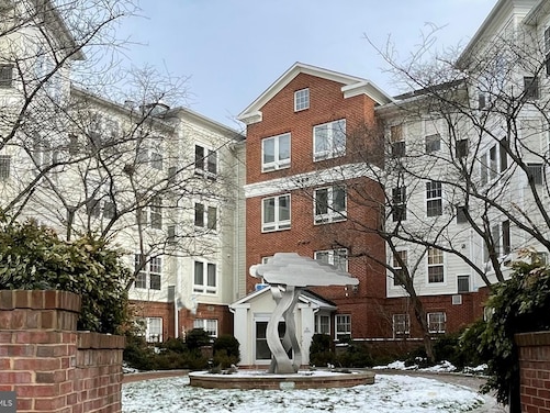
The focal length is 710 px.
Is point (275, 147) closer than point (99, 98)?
No

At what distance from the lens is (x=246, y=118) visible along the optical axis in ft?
112

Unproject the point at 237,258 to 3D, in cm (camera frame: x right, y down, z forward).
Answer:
(-186, 260, 3565)

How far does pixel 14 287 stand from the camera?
4.73 m

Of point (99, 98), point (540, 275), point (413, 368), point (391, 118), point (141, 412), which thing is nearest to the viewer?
point (540, 275)

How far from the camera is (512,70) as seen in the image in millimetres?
16342

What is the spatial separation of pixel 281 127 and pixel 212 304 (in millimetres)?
8986

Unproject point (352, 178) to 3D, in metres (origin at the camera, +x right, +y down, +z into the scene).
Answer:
(2.74, -0.98, 24.95)

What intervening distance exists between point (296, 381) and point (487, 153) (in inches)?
555

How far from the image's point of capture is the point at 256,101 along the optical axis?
110ft

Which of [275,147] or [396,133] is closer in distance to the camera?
[396,133]

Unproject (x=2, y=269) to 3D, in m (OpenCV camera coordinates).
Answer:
(-1.77, 0.41, 4.70)

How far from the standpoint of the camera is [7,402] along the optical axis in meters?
4.04

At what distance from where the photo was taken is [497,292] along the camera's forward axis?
6593 millimetres

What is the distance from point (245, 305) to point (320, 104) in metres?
9.40

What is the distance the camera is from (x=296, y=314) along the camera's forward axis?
2905 centimetres

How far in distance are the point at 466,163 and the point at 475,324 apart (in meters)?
14.3

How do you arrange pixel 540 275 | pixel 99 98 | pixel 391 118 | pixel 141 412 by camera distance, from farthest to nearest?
pixel 391 118 > pixel 99 98 > pixel 141 412 > pixel 540 275

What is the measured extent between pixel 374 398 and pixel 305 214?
18583 mm

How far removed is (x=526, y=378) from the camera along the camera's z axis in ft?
19.3

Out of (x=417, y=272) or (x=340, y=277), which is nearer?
(x=340, y=277)

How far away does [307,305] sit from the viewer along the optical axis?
28.9 meters

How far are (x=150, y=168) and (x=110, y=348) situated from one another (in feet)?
61.4
